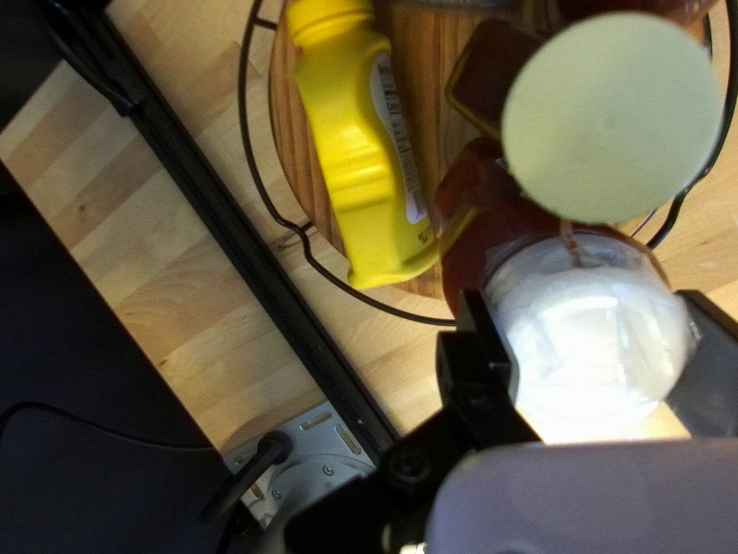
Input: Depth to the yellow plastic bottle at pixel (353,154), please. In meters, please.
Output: 0.243 m
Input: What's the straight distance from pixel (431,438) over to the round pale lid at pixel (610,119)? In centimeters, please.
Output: 6.8 cm
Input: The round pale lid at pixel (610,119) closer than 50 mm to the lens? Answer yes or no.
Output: no
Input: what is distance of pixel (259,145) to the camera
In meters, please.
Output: 0.356 m
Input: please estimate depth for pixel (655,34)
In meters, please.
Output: 0.088 m
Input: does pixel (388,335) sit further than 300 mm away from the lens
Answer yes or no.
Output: yes
